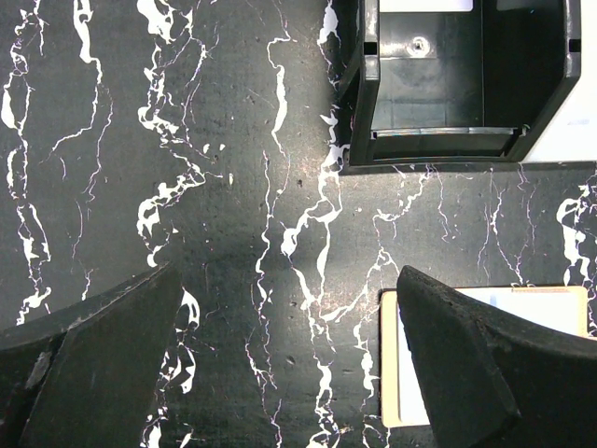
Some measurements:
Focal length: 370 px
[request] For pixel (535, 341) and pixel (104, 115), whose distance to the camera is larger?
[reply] pixel (104, 115)
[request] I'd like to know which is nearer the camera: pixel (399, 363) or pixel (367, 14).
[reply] pixel (367, 14)
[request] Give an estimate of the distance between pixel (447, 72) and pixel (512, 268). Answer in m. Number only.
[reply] 0.157
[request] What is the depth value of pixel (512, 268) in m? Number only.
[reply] 0.280
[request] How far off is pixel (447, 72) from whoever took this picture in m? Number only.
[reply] 0.268
